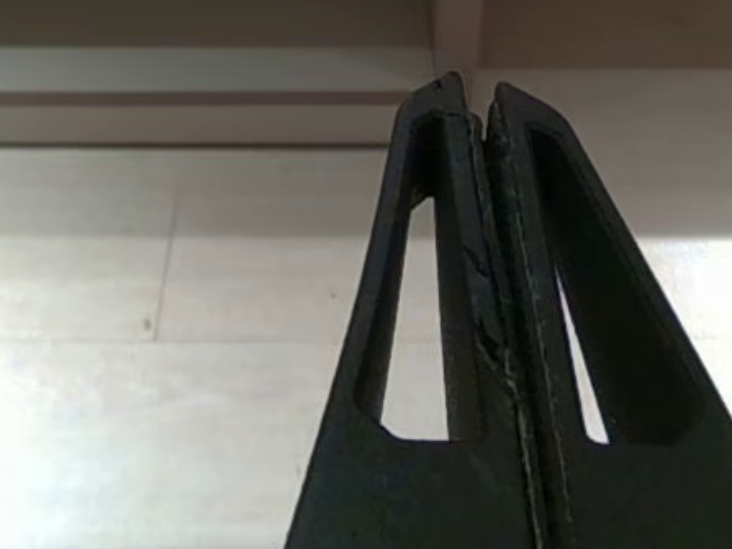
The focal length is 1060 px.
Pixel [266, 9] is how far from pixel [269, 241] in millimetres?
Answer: 287 mm.
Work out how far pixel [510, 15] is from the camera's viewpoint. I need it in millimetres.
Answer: 1265 mm.
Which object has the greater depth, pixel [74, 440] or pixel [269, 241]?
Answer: Pixel [269, 241].
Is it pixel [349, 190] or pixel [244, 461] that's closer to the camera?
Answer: Pixel [244, 461].
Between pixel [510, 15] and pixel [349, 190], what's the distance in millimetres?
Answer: 362 mm.
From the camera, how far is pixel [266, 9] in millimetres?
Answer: 1142 mm.
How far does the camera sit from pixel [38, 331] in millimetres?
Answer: 942 mm.
